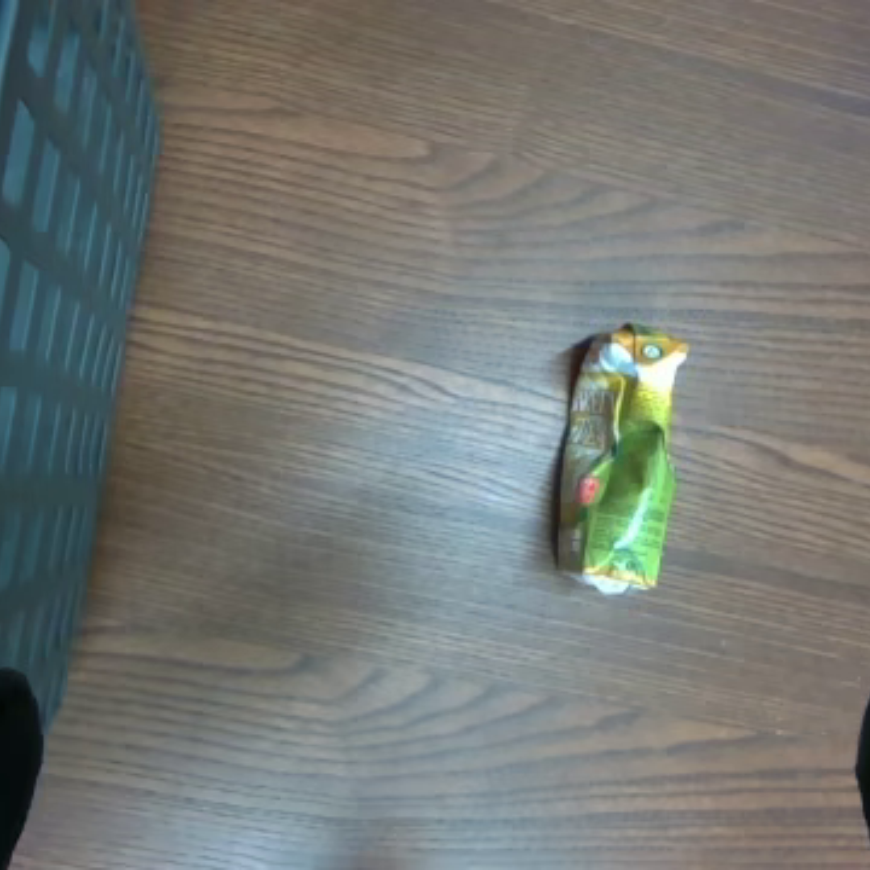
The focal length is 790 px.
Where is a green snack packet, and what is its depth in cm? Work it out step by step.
Position in the image: (615, 482)
Endpoints: (606, 593), (633, 326)
Size in the image = sqrt((633 - 606)**2 + (593 - 326)**2) = 268 px
Actual size ~ 13.7 cm
Distance = focal length * actual size / size in the image = 790 * 13.7 / 268 = 40.4 cm
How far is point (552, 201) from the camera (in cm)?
43.9
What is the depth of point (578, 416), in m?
0.418
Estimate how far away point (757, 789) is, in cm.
43.2
